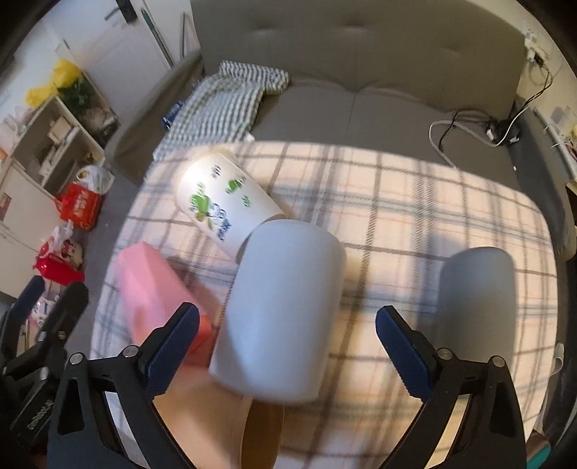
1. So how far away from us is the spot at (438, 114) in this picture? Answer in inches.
Roughly 19.5 in.
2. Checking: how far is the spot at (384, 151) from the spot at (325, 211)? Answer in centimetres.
Roughly 38.0 cm.
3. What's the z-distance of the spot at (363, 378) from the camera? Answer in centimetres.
Roughly 14.1 cm.
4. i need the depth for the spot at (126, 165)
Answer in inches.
Roughly 20.9 in.
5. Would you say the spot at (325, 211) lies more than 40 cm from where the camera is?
No.
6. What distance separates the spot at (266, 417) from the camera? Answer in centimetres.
Roughly 12.8 cm.
